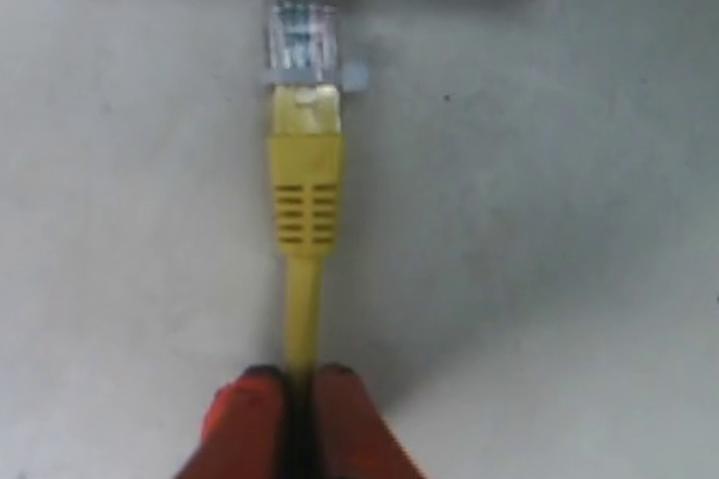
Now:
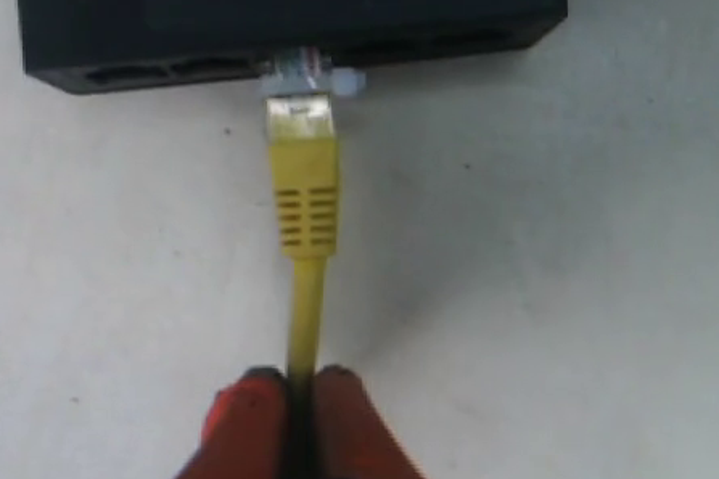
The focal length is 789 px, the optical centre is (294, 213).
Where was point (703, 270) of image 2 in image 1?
[648, 258]
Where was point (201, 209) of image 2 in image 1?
[152, 60]
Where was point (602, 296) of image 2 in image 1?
[546, 260]
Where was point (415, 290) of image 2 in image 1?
[363, 209]
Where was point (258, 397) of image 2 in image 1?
on the gripper
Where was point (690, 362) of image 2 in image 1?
[610, 345]
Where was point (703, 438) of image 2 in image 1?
[600, 420]
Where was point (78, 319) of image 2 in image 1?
out of view
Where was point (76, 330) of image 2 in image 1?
out of view
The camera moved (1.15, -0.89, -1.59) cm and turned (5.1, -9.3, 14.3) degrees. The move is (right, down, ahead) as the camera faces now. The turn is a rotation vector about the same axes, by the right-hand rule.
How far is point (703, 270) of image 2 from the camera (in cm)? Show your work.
Same point in image 1: (648, 258)
Lens distortion: small
With the camera's turn undone = (648, 258) rotated by (-5.1, 9.3, -14.3) degrees = (826, 221)
Disparity in x = 826 - 703 = 123 px
Pixels from centre = 826 - 294 = 532 px
Depth = (focal length · move right - pixels from centre · move ahead) / disparity = (789 · 1.15 - 532 · (-1.59)) / 123 = (907.35 - (-845.88)) / 123 = 1753.23 / 123 = 14.3 cm
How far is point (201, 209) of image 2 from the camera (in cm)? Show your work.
Same point in image 1: (152, 60)
Lens distortion: small
With the camera's turn undone = (152, 60) rotated by (-5.1, 9.3, -14.3) degrees = (258, 156)
Disparity in x = 258 - 201 = 57 px
Pixels from centre = 258 - 294 = -36 px
Depth = (focal length · move right - pixels from centre · move ahead) / disparity = (789 · 1.15 - (-36) · (-1.59)) / 57 = (907.35 - 57.24) / 57 = 850.11 / 57 = 14.9 cm
